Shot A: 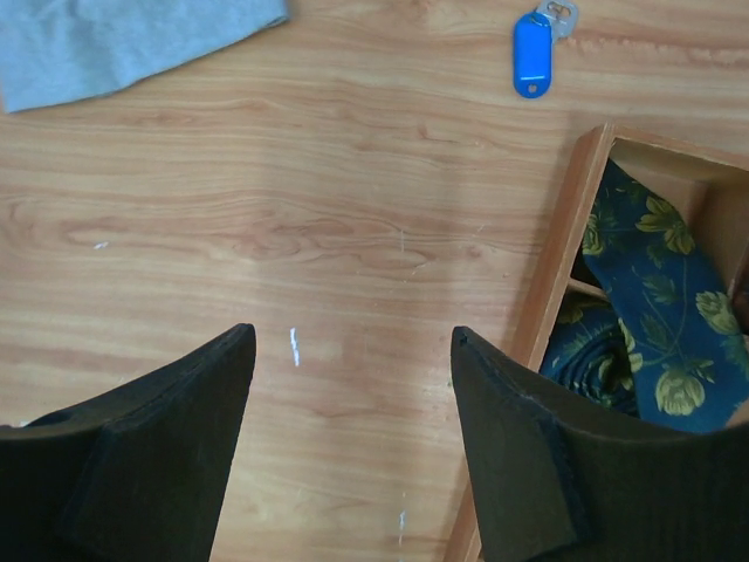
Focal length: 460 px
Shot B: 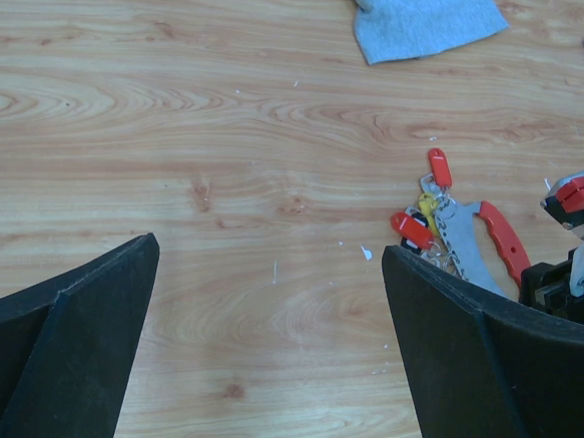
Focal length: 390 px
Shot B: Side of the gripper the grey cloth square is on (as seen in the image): right
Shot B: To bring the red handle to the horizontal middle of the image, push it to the left.
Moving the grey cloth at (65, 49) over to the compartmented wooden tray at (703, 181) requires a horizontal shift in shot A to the right.
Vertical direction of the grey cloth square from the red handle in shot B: up
